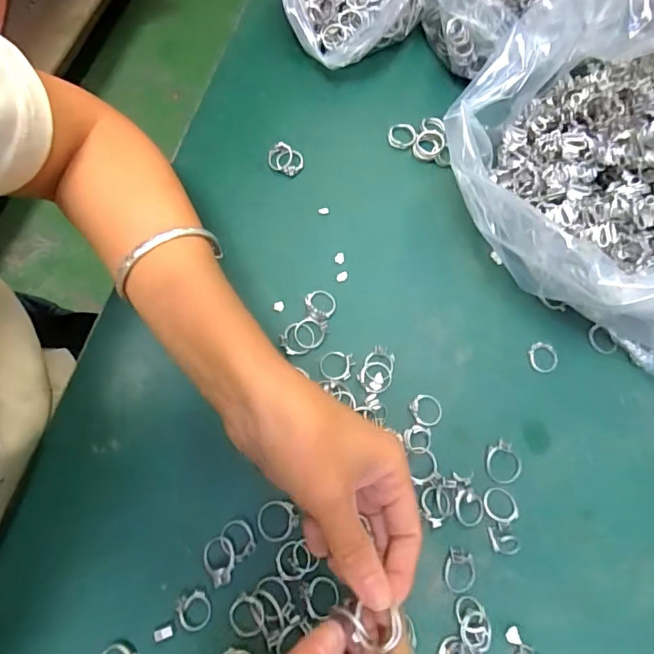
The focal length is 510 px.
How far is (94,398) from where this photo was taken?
0.341m

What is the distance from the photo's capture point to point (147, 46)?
122.0cm

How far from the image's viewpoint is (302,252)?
0.380 meters

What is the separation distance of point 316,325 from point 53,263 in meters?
0.963

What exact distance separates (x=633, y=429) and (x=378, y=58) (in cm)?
35.2

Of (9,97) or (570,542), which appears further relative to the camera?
(570,542)

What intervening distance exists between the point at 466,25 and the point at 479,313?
0.222m

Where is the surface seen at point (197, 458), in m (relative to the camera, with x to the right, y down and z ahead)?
(-0.086, 0.081, 0.341)

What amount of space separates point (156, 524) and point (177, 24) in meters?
1.344

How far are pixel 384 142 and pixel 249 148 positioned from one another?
11.1 centimetres

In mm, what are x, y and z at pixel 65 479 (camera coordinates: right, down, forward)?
(-167, 93, 330)

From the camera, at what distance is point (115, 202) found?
0.279 m

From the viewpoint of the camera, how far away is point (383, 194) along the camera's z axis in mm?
397

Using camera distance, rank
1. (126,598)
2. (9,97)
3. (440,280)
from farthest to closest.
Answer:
(440,280) > (126,598) > (9,97)

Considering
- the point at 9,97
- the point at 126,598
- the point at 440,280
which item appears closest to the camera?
the point at 9,97

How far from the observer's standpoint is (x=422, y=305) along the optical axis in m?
0.379

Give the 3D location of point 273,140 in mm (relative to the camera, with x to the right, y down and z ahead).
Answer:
(-44, -154, 391)

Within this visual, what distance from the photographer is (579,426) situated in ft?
1.195

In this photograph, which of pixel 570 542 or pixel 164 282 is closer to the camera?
pixel 164 282

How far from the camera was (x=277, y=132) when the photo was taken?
1.286ft

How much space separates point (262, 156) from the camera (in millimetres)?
388

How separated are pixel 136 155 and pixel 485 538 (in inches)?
12.72
